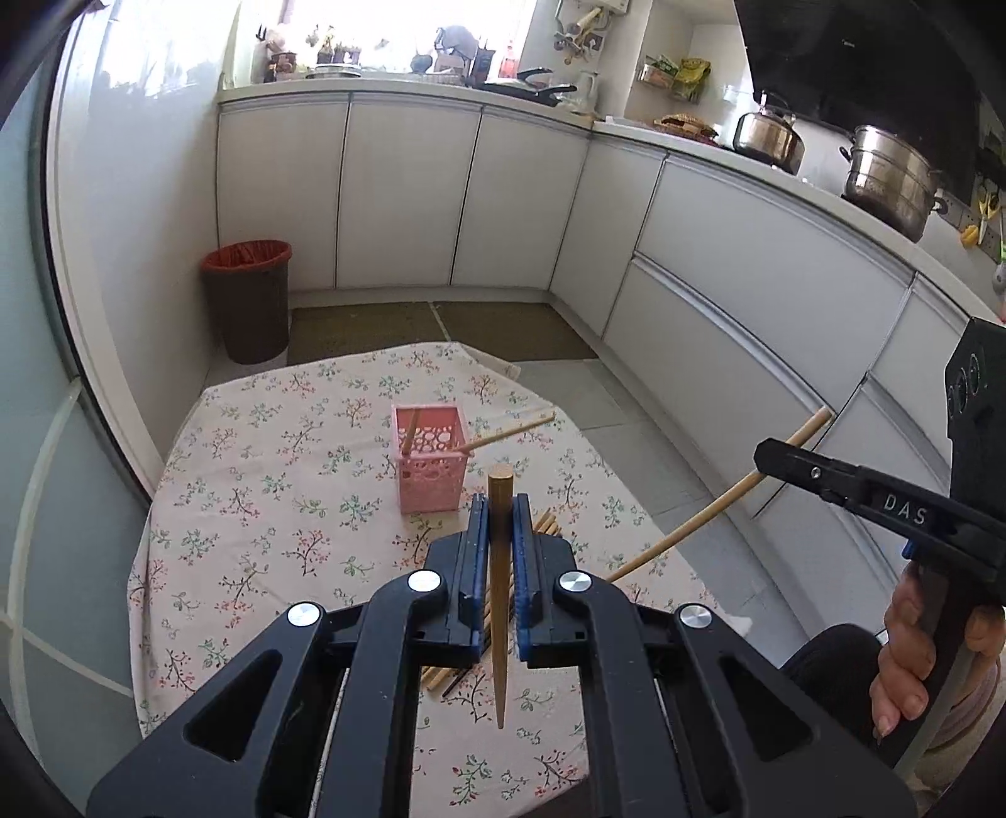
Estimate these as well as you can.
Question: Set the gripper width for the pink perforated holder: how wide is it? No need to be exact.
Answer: 67 mm

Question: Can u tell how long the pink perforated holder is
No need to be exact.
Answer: 119 mm

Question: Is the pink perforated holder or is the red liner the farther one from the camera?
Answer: The red liner

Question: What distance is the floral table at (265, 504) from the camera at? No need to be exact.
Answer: 374 mm

